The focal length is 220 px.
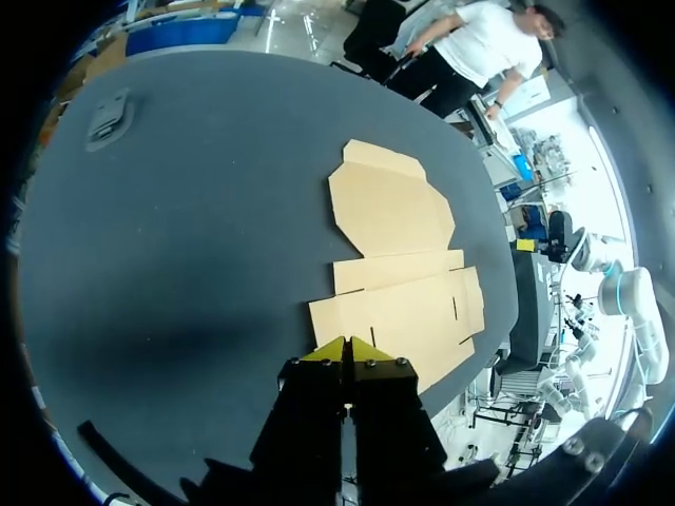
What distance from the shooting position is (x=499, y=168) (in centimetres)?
248.3

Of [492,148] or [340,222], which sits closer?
[340,222]

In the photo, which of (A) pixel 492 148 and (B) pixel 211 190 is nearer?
(B) pixel 211 190

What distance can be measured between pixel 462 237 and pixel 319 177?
330 millimetres

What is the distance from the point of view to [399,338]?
0.934 feet

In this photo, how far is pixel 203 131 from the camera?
0.190 meters

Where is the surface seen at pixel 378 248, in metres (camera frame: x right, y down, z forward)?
(0.041, -0.016, 0.291)

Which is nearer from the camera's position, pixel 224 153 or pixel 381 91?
pixel 224 153

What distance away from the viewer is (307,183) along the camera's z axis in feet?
0.833

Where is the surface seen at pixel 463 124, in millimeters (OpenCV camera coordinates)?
(1078, -1257, 1568)

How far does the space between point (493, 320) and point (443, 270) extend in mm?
264

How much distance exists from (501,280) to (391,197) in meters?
0.458

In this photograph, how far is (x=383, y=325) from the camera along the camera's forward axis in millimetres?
274

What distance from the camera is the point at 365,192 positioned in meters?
0.299

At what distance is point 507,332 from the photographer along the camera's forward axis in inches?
20.63

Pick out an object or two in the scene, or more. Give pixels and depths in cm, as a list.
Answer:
- blank (397,254): 30.8 cm

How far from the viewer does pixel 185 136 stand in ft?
0.582

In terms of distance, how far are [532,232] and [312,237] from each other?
13.992 feet
